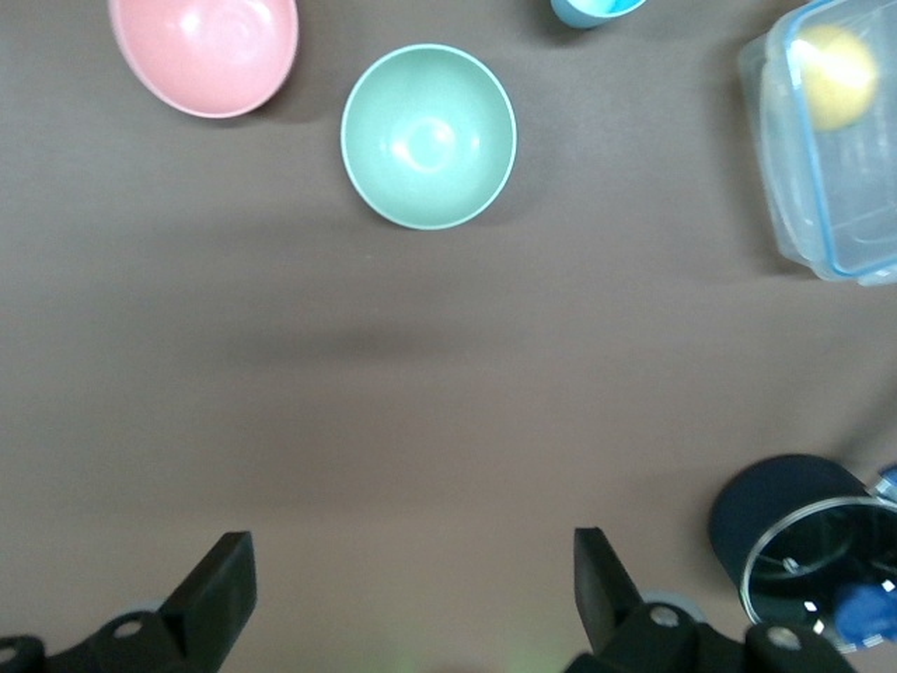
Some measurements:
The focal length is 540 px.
Would the green bowl at pixel x=428, y=136 make it through a 6 cm-wide passage?
Options: No | Yes
No
checking depth order, the pot or the box nearer the camera?
Options: the pot | the box
the box
distance camera the pink bowl at pixel x=206, y=52
Options: 44.1 cm | 13.3 cm | 24.2 cm | 80.1 cm
44.1 cm
